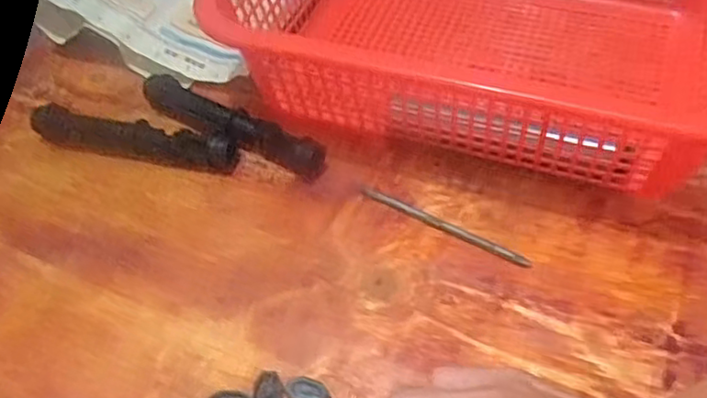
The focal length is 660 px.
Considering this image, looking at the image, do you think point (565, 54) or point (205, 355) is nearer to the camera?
point (205, 355)

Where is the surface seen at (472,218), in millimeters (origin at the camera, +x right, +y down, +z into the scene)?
(72, 12, 398)

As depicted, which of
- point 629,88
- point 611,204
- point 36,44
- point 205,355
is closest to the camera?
point 205,355

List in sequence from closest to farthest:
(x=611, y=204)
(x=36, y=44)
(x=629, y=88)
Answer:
(x=611, y=204) < (x=629, y=88) < (x=36, y=44)

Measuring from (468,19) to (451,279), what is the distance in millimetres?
232

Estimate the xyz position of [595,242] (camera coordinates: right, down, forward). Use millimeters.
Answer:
(141, 25, 383)

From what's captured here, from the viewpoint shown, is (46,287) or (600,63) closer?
(46,287)

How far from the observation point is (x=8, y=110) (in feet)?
1.58

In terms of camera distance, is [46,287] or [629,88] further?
[629,88]

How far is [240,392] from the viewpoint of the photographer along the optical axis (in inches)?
13.10

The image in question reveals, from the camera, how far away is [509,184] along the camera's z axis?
0.41 meters

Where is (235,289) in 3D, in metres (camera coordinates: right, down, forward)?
(-0.068, 0.052, 0.376)

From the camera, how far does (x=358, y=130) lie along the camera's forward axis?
441 millimetres

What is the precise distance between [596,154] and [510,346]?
12.3 centimetres

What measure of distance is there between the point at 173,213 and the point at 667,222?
0.30 m

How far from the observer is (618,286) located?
363 mm

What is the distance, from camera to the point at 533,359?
1.113 ft

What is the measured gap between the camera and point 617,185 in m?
0.40

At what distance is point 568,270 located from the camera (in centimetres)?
37.1

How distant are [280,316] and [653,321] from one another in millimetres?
201

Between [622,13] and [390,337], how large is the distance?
12.80 inches

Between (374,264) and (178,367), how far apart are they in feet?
0.40

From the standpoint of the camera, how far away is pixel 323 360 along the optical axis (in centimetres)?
34.6
